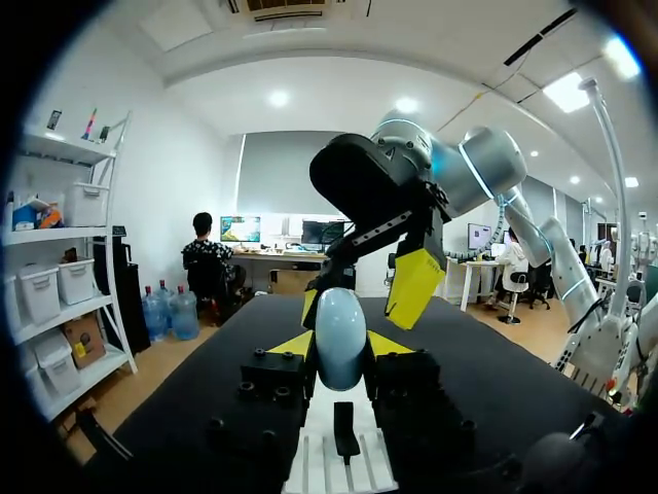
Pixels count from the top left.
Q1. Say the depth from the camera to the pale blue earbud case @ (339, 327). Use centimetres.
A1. The depth is 9.8 cm.

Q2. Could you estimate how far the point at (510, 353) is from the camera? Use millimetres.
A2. It's about 309 mm away.

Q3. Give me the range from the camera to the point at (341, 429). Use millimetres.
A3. It's about 165 mm away.

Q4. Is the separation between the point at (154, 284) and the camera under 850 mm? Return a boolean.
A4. false

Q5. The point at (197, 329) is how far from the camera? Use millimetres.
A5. It's about 1571 mm away.

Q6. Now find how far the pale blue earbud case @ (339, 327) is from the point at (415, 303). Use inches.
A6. Straight line: 1.6 in.

